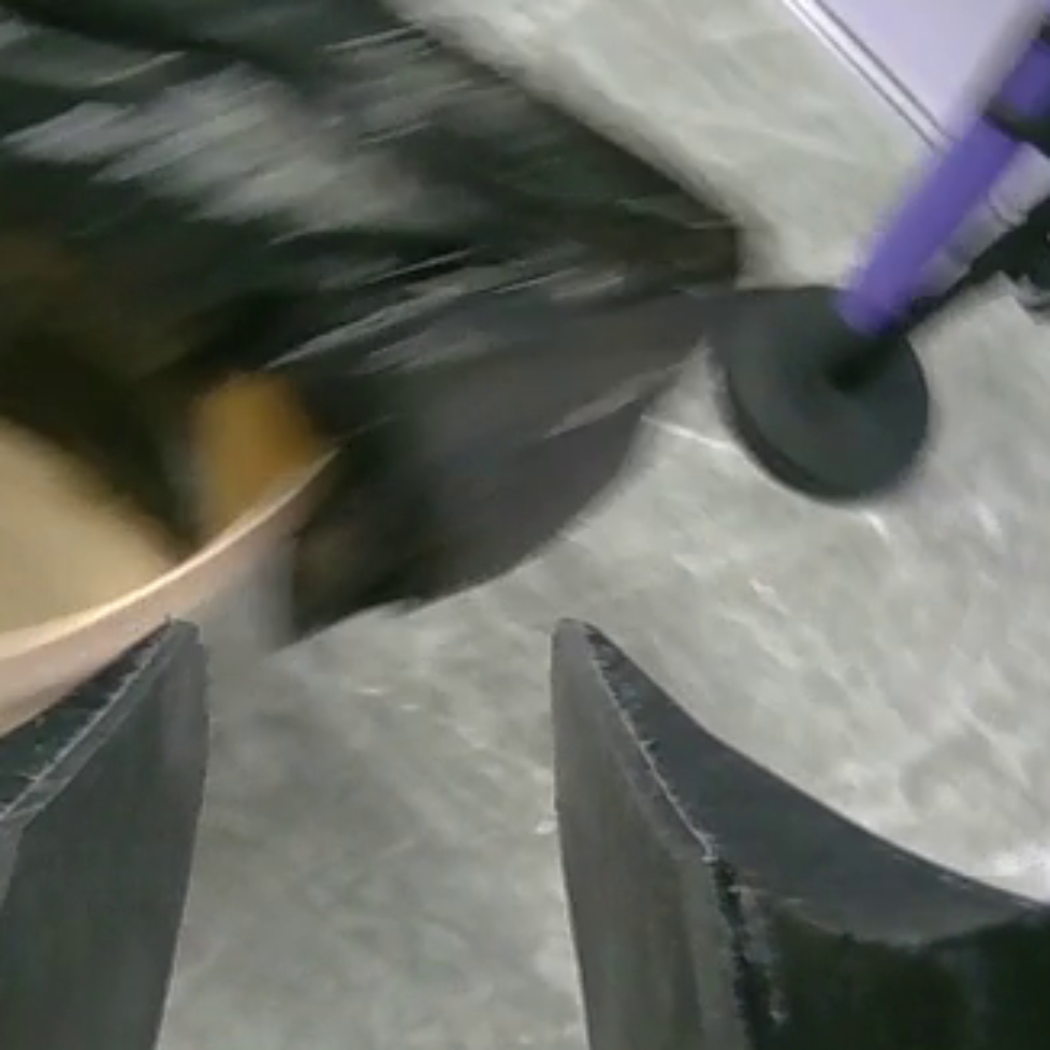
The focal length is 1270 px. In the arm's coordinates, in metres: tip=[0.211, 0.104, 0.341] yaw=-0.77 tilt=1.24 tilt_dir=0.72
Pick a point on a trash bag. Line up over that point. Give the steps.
Trash bag: at (198, 165)
Where the gripper would land: (188, 860)
Error right in the image: about -0.024 m
Error up in the image: about 0.104 m
Image right, in the arm's axes = (cos(yaw), sin(yaw)) = (cos(-0.77), sin(-0.77)) = (0.718, -0.696)
Image up, in the arm's axes = (-sin(yaw), cos(yaw)) = (0.696, 0.718)
Move = error right * image right + error up * image up = -0.024 * (0.718, -0.696) + 0.104 * (0.696, 0.718) = (0.055, 0.091) m
Goal = tip + move = (0.211, 0.104) + (0.055, 0.091) = (0.266, 0.195) m
Distance to move = sqrt(0.055^2 + 0.091^2) = 0.106 m
Already lined up (within 0.02 m)? 0.106 >= 0.02, so no
